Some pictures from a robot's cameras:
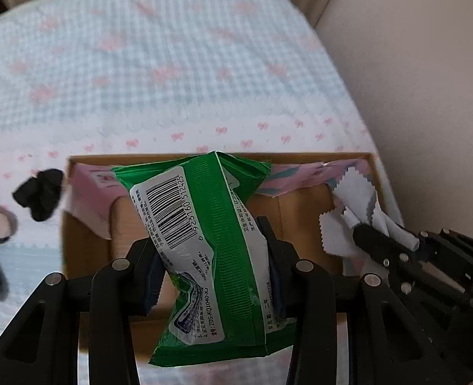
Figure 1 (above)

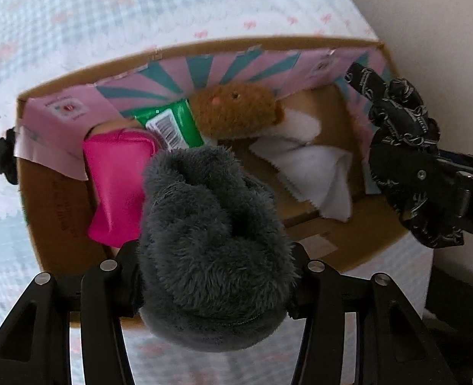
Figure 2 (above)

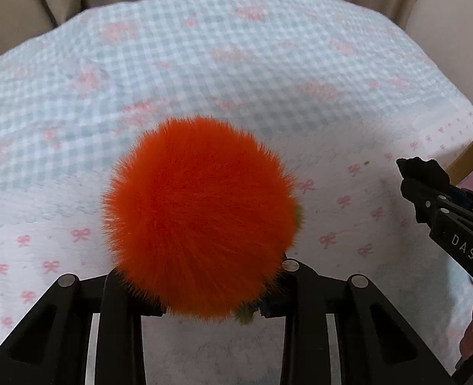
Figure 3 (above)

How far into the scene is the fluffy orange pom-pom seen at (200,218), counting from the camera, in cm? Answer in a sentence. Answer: It's roughly 6.1 cm from the lens.
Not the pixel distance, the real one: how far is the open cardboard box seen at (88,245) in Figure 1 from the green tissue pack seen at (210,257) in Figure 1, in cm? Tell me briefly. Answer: Approximately 13.6 cm.
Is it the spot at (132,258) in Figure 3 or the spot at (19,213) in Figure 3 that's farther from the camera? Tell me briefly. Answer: The spot at (19,213) in Figure 3, by depth.
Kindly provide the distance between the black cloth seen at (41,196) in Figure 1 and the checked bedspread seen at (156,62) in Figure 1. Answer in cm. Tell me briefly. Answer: Close to 24.4 cm.
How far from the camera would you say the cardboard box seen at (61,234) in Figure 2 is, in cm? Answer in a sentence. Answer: The camera is 13.0 cm from the cardboard box seen at (61,234) in Figure 2.
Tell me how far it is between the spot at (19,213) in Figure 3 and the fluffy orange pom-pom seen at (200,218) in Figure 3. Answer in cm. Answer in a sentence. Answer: It's about 17.5 cm.
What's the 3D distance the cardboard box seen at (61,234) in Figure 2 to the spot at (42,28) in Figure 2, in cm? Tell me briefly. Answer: Around 25.5 cm, point to point.
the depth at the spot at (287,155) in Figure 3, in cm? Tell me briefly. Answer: Somewhere near 18.5 cm.
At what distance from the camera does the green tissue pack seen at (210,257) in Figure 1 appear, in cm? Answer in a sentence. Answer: It's about 9.0 cm away.
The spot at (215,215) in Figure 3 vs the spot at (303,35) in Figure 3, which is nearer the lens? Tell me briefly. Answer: Should be the spot at (215,215) in Figure 3.
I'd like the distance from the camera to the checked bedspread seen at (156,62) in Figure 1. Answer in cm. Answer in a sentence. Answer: Its depth is about 29.0 cm.
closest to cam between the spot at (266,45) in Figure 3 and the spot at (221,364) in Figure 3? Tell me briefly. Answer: The spot at (221,364) in Figure 3, it seems.
